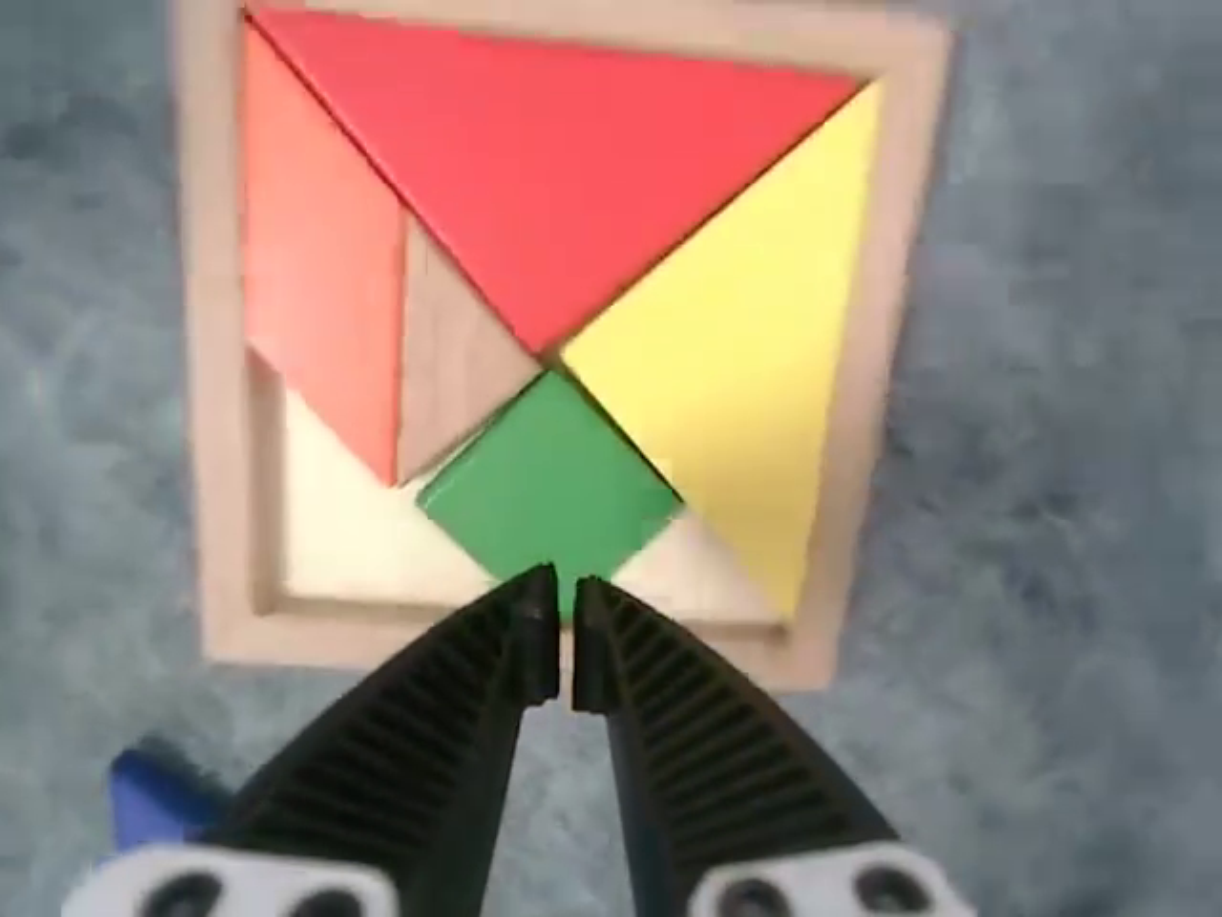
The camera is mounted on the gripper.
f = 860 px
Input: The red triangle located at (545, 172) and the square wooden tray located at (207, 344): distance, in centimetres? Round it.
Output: Estimated: 6 centimetres.
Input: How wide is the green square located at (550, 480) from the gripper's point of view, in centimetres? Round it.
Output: It's about 4 centimetres across.
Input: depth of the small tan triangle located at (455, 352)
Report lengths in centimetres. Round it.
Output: Approximately 15 centimetres.
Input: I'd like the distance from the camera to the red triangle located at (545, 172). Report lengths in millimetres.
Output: The red triangle located at (545, 172) sits about 140 millimetres away.
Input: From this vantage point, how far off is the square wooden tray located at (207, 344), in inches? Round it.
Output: About 6 inches from the camera.
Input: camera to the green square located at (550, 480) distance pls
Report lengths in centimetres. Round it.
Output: 15 centimetres or so.
